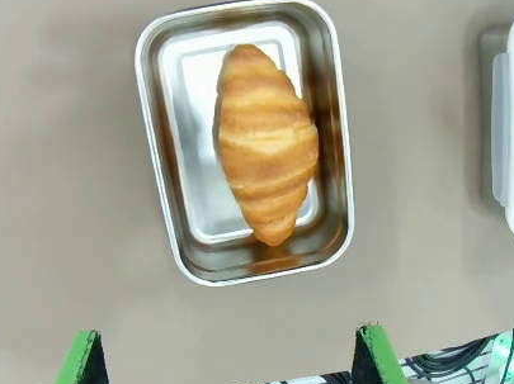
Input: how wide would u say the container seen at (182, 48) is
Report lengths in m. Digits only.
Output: 0.127
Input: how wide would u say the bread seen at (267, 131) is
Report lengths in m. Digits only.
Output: 0.067
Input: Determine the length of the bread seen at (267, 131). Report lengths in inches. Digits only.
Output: 5.4
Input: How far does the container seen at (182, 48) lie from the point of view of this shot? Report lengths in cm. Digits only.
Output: 31.5
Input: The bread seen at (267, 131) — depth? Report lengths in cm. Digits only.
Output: 29.3
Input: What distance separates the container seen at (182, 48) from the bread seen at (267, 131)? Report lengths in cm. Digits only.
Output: 8.9
